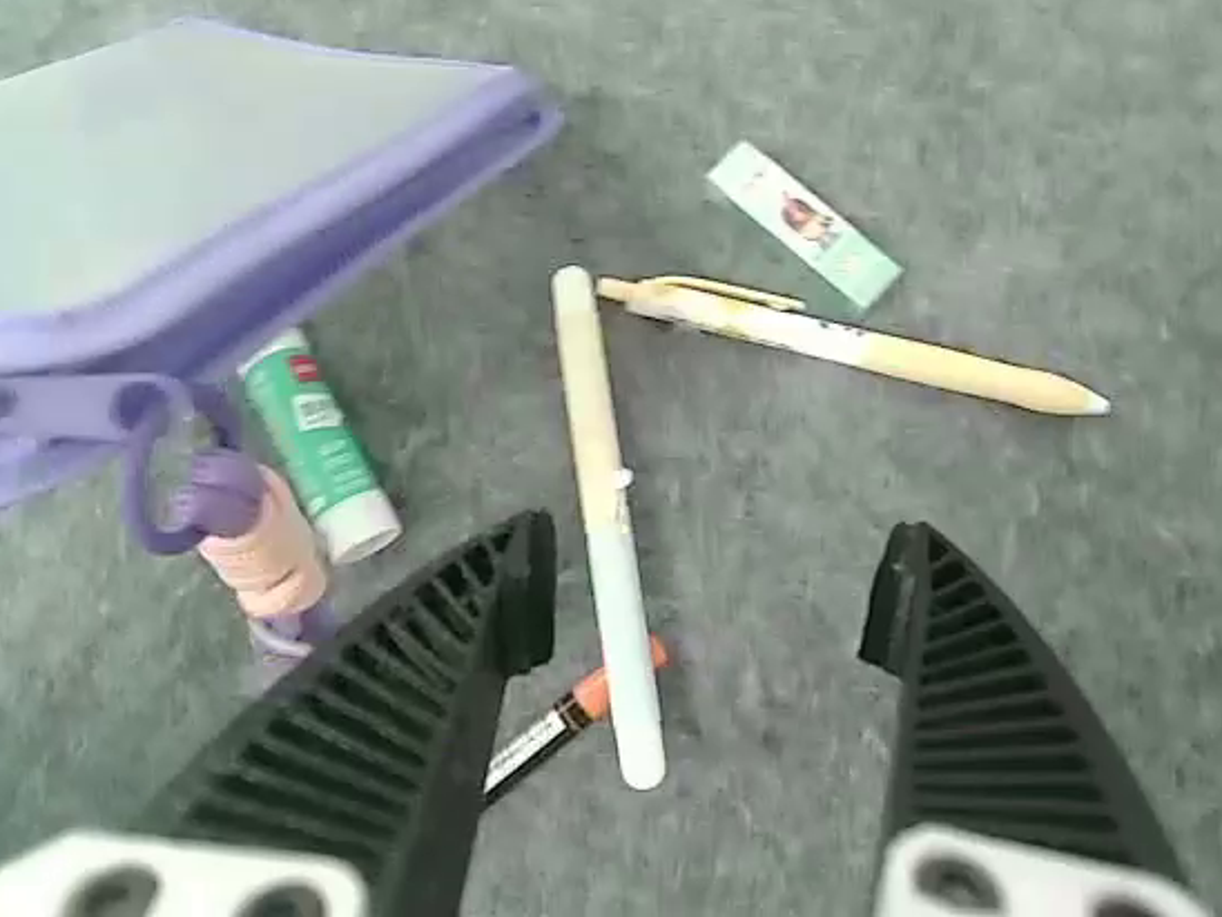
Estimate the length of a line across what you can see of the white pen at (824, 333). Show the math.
Real span ≈ 14.3 cm
Edges: (602, 279), (1109, 403)
Apparent span = sqrt((1109 - 602)^2 + (403 - 279)^2) = 522 px
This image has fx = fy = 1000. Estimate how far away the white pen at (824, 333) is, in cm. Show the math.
Distance = focal length * real span / apparent span = 1000 * 14.3 / 522 = 27.4 cm
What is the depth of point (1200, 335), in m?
0.280
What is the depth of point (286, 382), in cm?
27.2
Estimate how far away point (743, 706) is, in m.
0.263
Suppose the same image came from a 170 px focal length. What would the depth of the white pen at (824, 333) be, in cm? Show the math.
Distance = focal length * real span / apparent span = 170 * 14.3 / 522 = 4.7 cm
